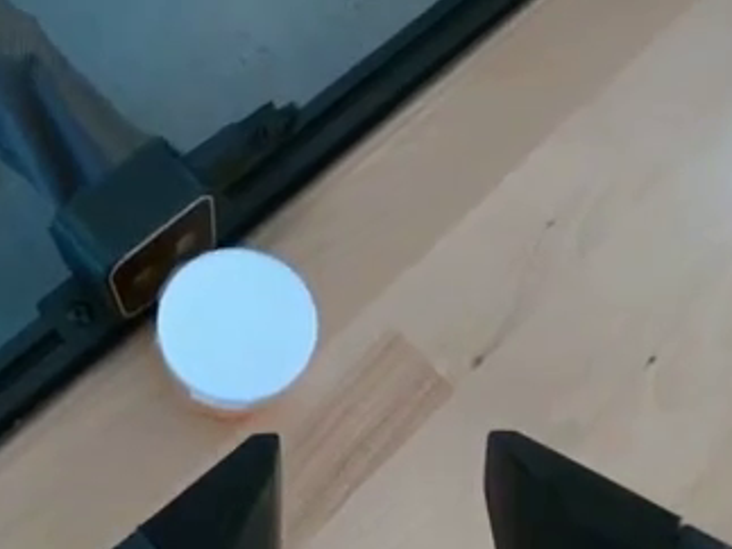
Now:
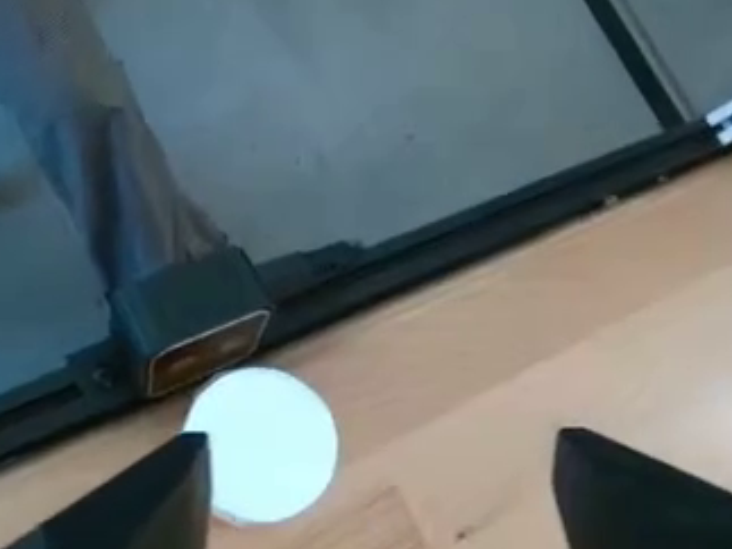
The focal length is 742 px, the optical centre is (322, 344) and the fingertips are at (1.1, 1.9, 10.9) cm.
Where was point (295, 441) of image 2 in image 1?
[271, 312]
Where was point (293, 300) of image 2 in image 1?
[242, 183]
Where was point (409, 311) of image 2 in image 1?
[365, 159]
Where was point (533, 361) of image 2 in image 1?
[507, 169]
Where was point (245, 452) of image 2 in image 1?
[222, 340]
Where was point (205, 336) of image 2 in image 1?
[153, 239]
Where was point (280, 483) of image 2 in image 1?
[267, 357]
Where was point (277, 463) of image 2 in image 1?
[259, 339]
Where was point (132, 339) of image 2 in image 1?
[85, 265]
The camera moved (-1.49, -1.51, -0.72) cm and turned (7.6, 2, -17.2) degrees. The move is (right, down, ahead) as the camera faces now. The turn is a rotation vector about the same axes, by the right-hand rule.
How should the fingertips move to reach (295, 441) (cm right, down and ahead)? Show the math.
In image 1: (271, 312)
Lens distortion: small
Corrected for the turn = (271, 312) rotated by (-7.6, -2, 17.2) degrees = (242, 392)
Parallax in x = 242 − 295 = -53 px
Pixels from centre = 242 − 322 = -80 px
Depth = (focal length × move right − pixels from centre × move ahead) / parallax = (742 × (-1.49) − (-80) × (-0.72)) / (-53) = (-1105.58 − 57.6) / (-53) = -1163.18 / (-53) = 21.9 cm
Right of the camera = (x − centre x) × depth / focal length = (295 − 322) × 21.9 / 742 = -0.8 cm
Down from the camera = (y − centre y) × depth / focal length = (441 − 344) × 21.9 / 742 = 2.9 cm
Offset = (right, down, depth) − fingertips = (-0.8, 2.9, 21.9) − (1.1, 1.9, 10.9) = (-1.9, 1.0, 11.0) cm
Between the fingers? no
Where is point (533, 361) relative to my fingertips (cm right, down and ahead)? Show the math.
In image 1: (507, 169)
Lens distortion: small
Corrected for the turn = (507, 169) rotated by (-7.6, -2, 17.2) degrees = (505, 327)
Parallax in y = 327 − 361 = -34 px
Pixels from centre = 327 − 344 = -17 px
Depth = (focal length × move down − pixels from centre × move ahead) / parallax = (742 × (-1.51) − (-17) × (-0.72)) / (-34) = (-1120.42 − 12.24) / (-34) = -1132.66 / (-34) = 33.3 cm
Right of the camera = (x − centre x) × depth / focal length = (533 − 322) × 33.3 / 742 = 9.5 cm
Down from the camera = (y − centre y) × depth / focal length = (361 − 344) × 33.3 / 742 = 0.8 cm
Offset = (right, down, depth) − fingertips = (9.5, 0.8, 33.3) − (1.1, 1.9, 10.9) = (8.4, -1.1, 22.4) cm
Between the fingers? no
